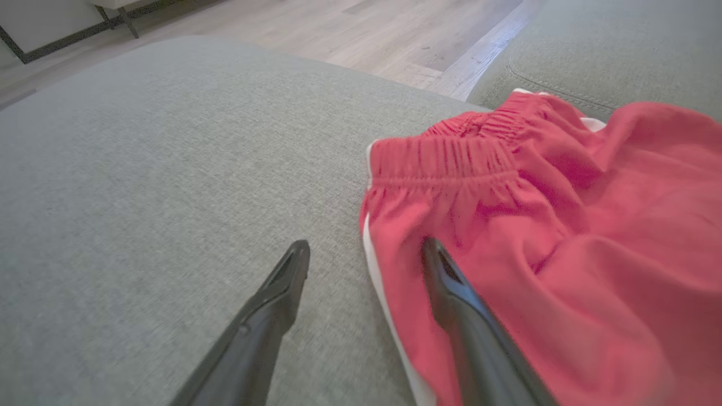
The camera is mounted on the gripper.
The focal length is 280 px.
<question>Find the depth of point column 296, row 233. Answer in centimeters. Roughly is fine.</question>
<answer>I'd say 14 centimeters.</answer>
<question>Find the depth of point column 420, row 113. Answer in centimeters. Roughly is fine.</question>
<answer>I'd say 21 centimeters.</answer>
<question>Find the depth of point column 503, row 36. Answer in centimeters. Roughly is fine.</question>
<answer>I'd say 113 centimeters.</answer>
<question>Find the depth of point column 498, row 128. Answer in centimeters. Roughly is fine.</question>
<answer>I'd say 14 centimeters.</answer>
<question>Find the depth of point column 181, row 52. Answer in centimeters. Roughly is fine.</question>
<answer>I'd say 31 centimeters.</answer>
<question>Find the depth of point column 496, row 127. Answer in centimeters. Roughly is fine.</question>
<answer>I'd say 14 centimeters.</answer>
